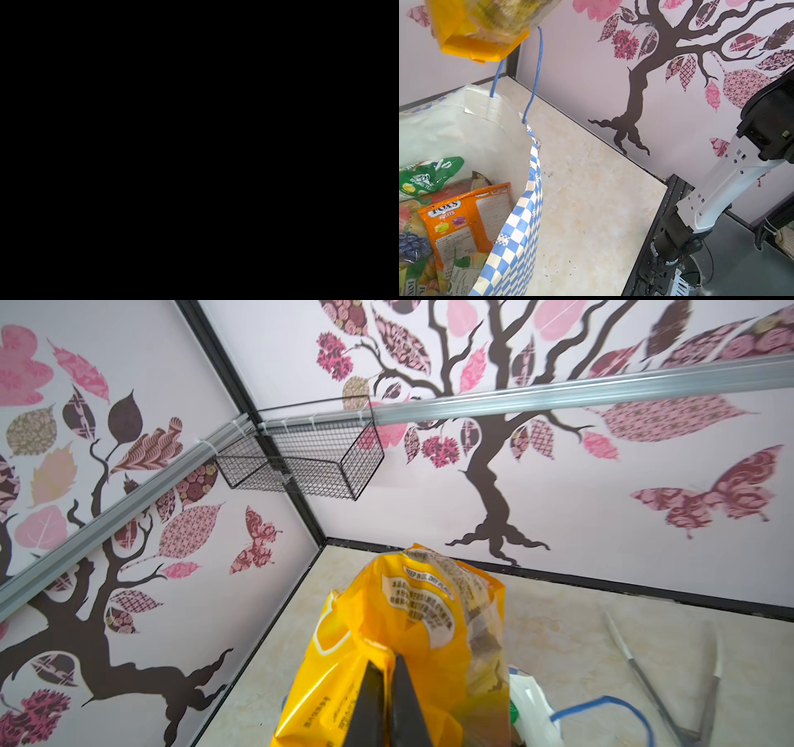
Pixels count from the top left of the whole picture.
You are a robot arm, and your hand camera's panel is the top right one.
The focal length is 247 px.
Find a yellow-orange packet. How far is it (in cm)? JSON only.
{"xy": [480, 2], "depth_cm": 15.7}
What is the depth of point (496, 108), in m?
0.39
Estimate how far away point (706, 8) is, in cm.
61.5
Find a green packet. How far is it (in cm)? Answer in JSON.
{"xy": [419, 178], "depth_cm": 38.1}
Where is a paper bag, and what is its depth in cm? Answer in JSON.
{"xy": [514, 262], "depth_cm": 24.7}
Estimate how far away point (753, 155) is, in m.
0.37
